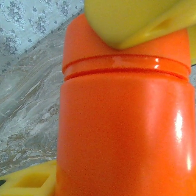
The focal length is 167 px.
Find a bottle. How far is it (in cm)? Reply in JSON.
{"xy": [125, 140], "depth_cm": 4.9}
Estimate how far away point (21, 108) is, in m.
0.37
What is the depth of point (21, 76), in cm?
42.7
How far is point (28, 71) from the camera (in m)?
0.44
